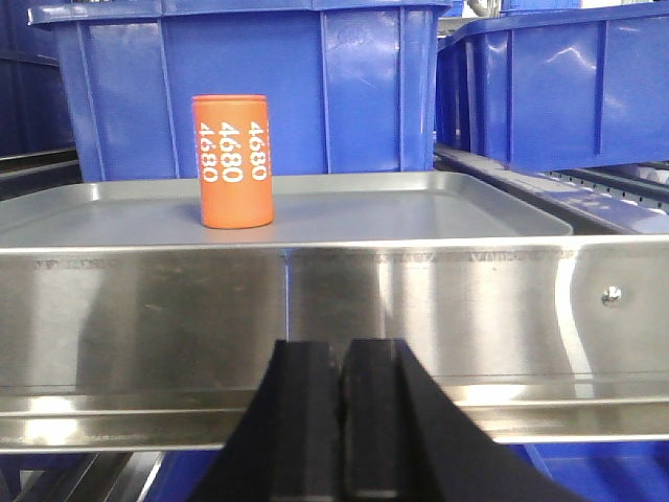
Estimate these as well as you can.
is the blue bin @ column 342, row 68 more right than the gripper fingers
yes
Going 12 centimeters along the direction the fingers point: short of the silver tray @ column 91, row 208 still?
yes
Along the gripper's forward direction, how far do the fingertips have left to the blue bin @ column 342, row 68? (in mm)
379 millimeters
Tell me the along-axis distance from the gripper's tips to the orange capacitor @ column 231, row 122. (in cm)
21.1 centimeters
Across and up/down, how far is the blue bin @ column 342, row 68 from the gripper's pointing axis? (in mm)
right: 12 millimeters, then up: 42 millimeters
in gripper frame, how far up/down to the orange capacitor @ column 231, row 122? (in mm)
up: 22 millimeters
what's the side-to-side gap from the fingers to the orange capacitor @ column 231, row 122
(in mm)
left: 59 millimeters
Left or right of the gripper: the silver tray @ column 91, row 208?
left
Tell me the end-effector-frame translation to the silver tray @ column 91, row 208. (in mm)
left: 193 millimeters, then down: 62 millimeters, then forward: 301 millimeters
